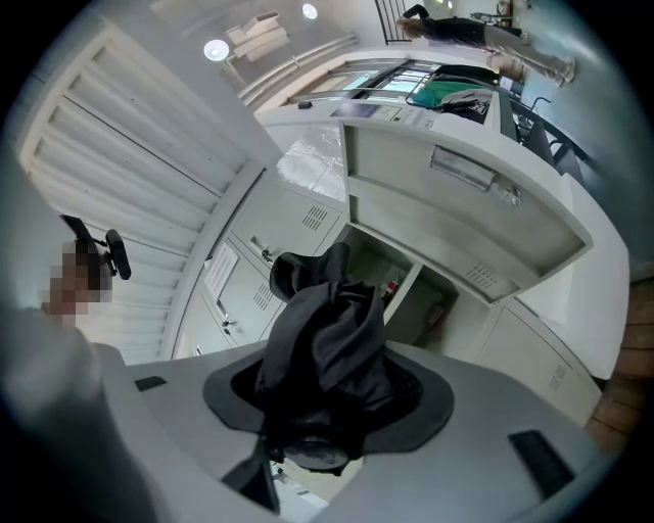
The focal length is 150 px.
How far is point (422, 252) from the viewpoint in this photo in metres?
0.320

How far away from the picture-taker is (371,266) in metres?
0.729

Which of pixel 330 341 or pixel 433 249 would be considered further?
pixel 433 249

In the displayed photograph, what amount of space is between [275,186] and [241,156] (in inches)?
48.86

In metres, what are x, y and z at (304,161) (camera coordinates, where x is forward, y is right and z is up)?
(0.667, -0.115, 0.477)

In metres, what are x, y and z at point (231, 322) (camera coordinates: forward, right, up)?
(0.484, -0.348, -0.223)

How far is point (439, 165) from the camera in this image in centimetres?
16.9

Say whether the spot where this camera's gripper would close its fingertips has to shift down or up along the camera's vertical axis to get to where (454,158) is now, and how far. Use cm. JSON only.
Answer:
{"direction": "up", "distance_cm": 18.6}

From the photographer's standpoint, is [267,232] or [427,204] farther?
[267,232]

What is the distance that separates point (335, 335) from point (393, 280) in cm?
66.8

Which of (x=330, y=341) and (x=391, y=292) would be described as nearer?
(x=330, y=341)

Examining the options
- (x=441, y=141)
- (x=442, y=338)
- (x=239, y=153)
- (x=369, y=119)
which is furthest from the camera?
(x=239, y=153)

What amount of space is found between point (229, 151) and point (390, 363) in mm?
1845

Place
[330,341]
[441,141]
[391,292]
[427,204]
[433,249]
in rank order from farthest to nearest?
1. [391,292]
2. [433,249]
3. [427,204]
4. [441,141]
5. [330,341]

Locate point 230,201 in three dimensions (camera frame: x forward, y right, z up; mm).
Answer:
(1337, -971, 588)

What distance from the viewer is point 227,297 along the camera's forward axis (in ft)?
1.701

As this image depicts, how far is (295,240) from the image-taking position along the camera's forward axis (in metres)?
0.464

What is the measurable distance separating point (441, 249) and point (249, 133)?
1.598 m

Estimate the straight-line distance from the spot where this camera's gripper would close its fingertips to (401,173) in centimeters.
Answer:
26.4

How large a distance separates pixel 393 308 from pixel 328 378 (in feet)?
1.109

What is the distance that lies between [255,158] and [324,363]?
1.746 m

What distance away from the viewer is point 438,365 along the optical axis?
0.198 feet

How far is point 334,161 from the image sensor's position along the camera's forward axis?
598 mm

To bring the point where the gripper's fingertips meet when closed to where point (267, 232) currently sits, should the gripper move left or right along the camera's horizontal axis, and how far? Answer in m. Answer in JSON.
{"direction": "left", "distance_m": 0.206}

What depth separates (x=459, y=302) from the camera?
0.430 metres

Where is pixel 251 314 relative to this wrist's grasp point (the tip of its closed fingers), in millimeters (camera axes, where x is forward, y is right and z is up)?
(352, -240, -121)

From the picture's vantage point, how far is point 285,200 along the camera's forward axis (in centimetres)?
52.4
